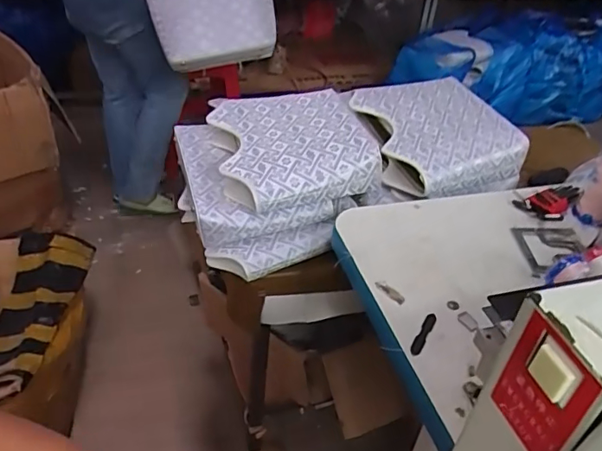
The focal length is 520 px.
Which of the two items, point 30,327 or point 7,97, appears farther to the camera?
point 7,97

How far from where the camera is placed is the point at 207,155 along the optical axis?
969 mm

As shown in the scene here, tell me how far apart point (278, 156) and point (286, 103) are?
196 millimetres

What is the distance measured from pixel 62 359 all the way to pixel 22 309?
0.219 m

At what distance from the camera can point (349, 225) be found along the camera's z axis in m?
0.801

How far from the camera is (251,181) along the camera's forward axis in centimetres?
85.9

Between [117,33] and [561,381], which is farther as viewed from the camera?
[117,33]

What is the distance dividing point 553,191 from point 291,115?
0.495 meters

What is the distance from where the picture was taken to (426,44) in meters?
2.488

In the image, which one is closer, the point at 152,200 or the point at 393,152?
the point at 393,152

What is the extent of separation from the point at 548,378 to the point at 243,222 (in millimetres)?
697

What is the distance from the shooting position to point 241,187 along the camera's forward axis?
87.4 cm

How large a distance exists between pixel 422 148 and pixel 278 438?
0.813 meters

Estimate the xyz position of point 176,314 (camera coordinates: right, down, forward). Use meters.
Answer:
(-0.388, 0.275, 1.613)

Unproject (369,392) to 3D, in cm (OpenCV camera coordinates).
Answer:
(14.5, 35.2, 109.3)

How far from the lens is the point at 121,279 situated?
1703 millimetres

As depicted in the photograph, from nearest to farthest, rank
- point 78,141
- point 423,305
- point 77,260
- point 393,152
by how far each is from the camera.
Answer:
point 423,305 < point 393,152 < point 77,260 < point 78,141

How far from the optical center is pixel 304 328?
122.0 cm

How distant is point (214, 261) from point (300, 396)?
46.8cm

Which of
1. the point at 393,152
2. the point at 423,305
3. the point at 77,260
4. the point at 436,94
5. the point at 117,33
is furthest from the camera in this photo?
the point at 117,33

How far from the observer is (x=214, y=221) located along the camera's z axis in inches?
33.16

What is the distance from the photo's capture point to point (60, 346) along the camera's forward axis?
3.761 ft

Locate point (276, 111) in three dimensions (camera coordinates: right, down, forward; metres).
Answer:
(-0.048, -0.221, 1.009)
